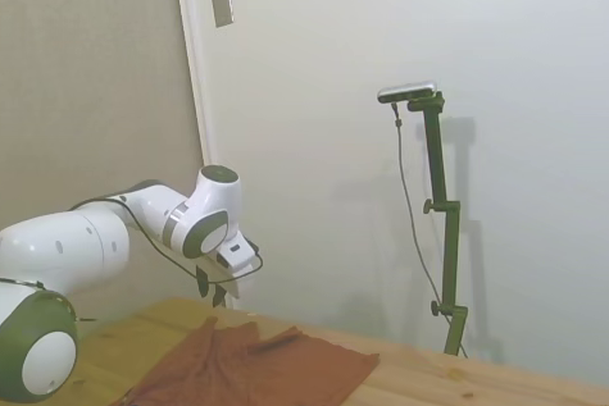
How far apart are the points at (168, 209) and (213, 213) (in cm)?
7.7
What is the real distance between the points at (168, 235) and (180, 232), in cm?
2.5
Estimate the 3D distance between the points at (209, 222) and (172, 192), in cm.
9.5
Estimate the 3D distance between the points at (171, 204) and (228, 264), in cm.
16.6
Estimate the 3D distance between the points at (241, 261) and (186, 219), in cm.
16.3
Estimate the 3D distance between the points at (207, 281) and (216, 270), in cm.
9.2
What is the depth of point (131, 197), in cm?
85.5
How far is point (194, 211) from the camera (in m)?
0.851
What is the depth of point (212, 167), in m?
0.903
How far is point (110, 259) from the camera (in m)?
0.649
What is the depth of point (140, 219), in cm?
87.8
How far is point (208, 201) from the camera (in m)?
0.863
